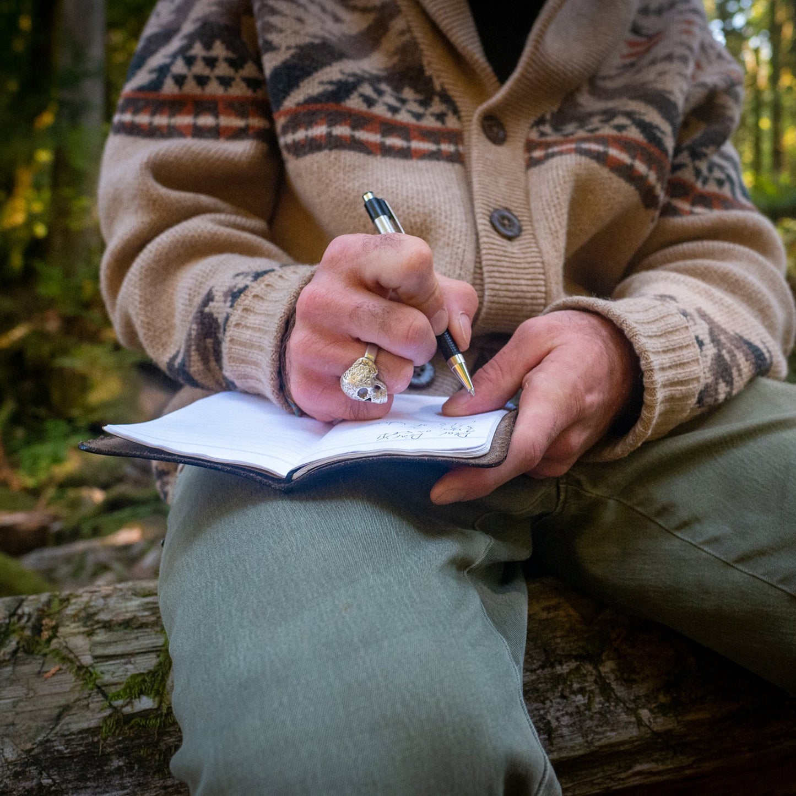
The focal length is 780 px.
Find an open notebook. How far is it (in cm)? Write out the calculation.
Location: (306, 437)
Endpoints: (83, 443), (509, 434)
Size in the image = sqrt((509 - 83)**2 + (443 - 434)**2) = 426 px
Actual size ~ 23.4 cm
Depth = focal length * actual size / size in the image = 780 * 23.4 / 426 = 42.8 cm
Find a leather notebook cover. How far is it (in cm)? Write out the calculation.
Location: (281, 483)
Endpoints: (80, 448), (507, 451)
Size in the image = sqrt((507 - 80)**2 + (451 - 448)**2) = 427 px
Actual size ~ 22.4 cm
Depth = focal length * actual size / size in the image = 780 * 22.4 / 427 = 40.9 cm
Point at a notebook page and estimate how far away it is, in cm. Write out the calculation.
Location: (232, 432)
Endpoints: (106, 426), (321, 437)
Size in the image = sqrt((321 - 106)**2 + (437 - 426)**2) = 215 px
Actual size ~ 12.3 cm
Depth = focal length * actual size / size in the image = 780 * 12.3 / 215 = 44.6 cm
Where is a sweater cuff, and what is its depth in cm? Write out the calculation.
Location: (656, 361)
Endpoints: (638, 296), (661, 436)
Size in the image = sqrt((661 - 638)**2 + (436 - 296)**2) = 142 px
Actual size ~ 9.1 cm
Depth = focal length * actual size / size in the image = 780 * 9.1 / 142 = 50.0 cm
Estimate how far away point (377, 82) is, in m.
0.599
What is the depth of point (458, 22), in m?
0.593
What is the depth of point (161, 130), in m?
0.602
